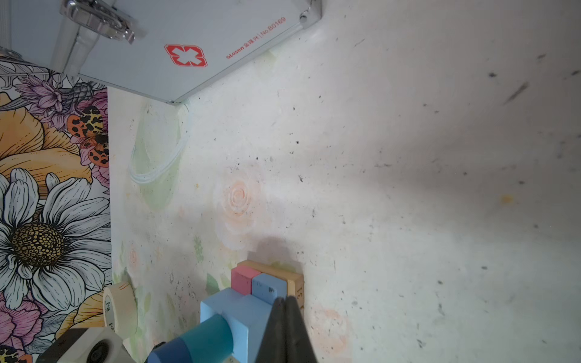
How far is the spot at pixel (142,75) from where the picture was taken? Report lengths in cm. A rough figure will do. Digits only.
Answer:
23
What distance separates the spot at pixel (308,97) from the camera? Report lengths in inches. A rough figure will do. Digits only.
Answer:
7
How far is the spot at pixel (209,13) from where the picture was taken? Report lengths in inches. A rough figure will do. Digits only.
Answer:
6
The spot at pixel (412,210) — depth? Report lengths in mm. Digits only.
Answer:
131
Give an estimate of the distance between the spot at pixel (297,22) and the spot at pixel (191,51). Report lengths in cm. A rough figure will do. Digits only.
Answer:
10
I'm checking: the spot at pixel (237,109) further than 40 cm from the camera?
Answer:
No.
